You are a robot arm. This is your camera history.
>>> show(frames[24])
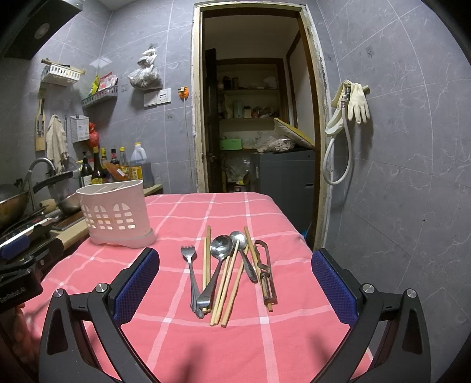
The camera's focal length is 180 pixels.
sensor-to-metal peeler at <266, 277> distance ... 22.4 centimetres
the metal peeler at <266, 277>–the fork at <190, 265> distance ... 12.5 centimetres
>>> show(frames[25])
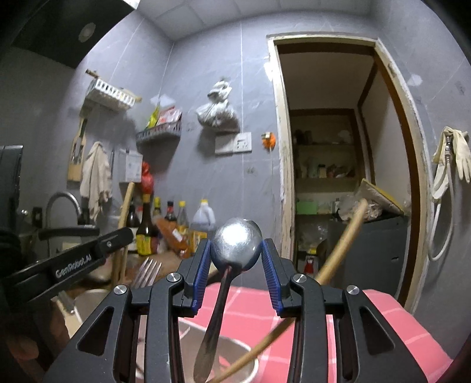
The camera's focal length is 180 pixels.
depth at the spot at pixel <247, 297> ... 37.2 centimetres
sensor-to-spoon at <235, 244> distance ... 11.5 centimetres
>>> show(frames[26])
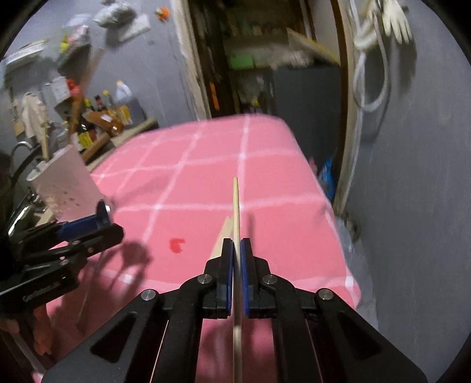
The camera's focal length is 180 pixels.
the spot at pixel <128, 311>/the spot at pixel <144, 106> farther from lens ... The spot at pixel <144, 106>
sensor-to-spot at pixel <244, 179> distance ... 24.3 centimetres
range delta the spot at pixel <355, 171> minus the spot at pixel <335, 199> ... -21.2 centimetres
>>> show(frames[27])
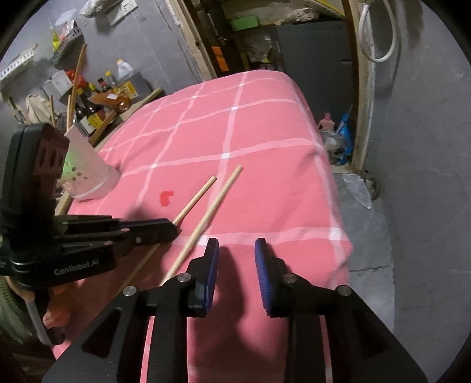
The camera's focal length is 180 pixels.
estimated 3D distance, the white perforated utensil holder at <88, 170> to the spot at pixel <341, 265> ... 34.6 centimetres
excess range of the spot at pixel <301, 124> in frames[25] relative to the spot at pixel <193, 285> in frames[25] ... 187.7 centimetres
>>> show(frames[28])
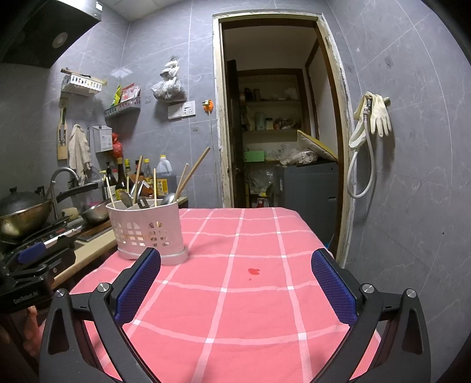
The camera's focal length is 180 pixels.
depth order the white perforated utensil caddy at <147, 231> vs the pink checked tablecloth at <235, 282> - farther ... The white perforated utensil caddy
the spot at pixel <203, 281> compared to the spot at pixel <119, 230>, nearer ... The spot at pixel <203, 281>
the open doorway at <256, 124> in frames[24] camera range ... 212.7 centimetres
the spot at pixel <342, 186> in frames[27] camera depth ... 93.6 centimetres
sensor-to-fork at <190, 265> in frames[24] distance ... 27.3 centimetres
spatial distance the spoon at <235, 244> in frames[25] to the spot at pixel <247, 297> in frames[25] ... 32.8 centimetres
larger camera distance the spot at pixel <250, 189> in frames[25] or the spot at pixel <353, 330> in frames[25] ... The spot at pixel <250, 189> in frames[25]
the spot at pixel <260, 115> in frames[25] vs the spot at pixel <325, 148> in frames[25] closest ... The spot at pixel <260, 115> in frames[25]
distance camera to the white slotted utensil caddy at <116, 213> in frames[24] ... 30.3 centimetres
